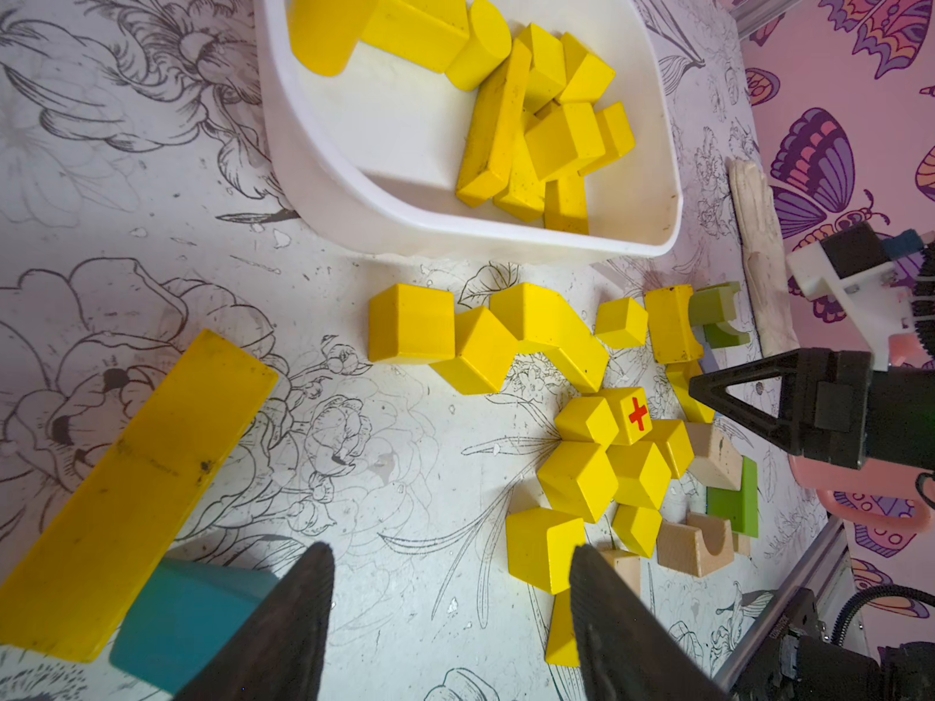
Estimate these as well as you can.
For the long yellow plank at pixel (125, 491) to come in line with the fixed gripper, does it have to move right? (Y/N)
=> Y.
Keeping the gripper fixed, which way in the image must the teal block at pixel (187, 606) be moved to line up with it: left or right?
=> Right.
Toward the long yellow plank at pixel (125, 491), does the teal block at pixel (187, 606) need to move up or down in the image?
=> Up.
